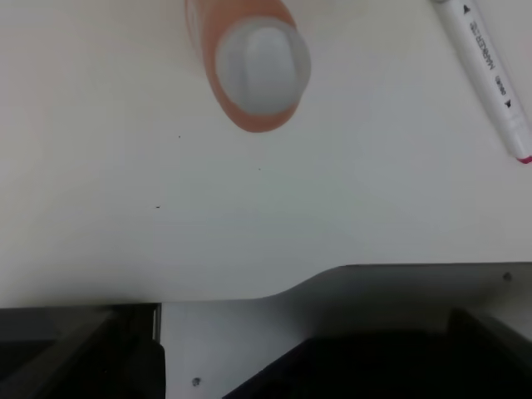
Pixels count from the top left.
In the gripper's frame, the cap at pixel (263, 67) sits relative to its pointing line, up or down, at 2.2 inches up.
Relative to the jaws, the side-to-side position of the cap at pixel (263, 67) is 0.2 inches left.
